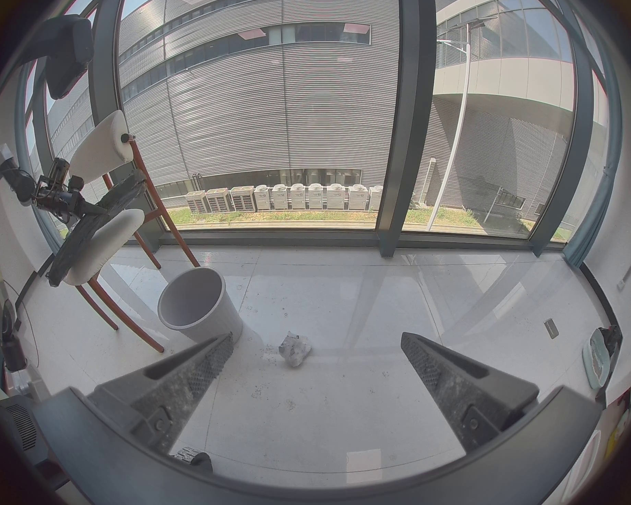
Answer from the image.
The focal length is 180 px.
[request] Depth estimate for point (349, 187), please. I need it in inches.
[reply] 33.4 in
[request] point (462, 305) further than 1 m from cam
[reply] no
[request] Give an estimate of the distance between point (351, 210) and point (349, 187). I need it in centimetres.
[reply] 13.4 cm
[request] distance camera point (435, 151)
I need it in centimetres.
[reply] 67.8 cm
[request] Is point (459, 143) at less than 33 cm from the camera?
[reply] no
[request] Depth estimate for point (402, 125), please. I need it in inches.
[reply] 22.0 in
